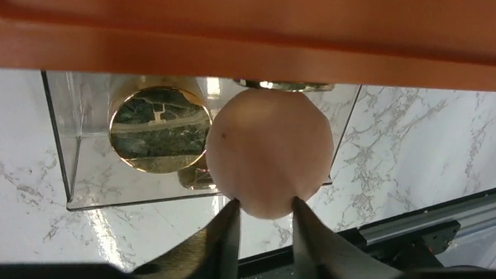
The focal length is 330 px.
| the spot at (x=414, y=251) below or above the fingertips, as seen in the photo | Below |
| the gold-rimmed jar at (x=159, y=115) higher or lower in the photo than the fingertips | Higher |
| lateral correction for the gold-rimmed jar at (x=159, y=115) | Left |
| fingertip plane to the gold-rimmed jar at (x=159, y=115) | 45 mm |
